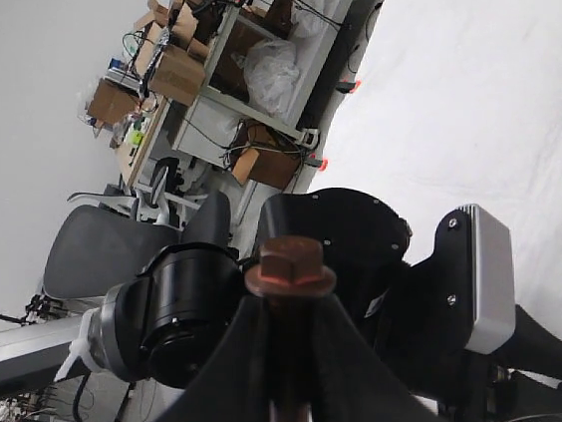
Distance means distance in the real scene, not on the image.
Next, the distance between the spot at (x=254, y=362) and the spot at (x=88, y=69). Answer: Around 419.3 centimetres.
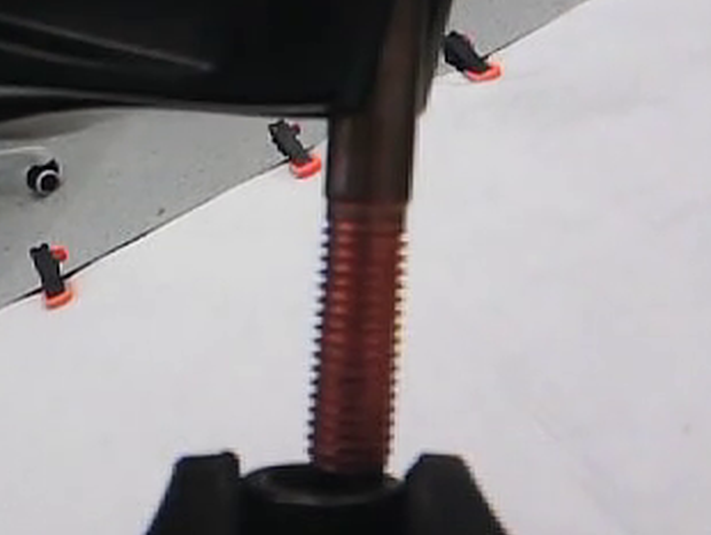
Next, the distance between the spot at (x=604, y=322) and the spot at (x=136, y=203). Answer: Around 176.7 centimetres.
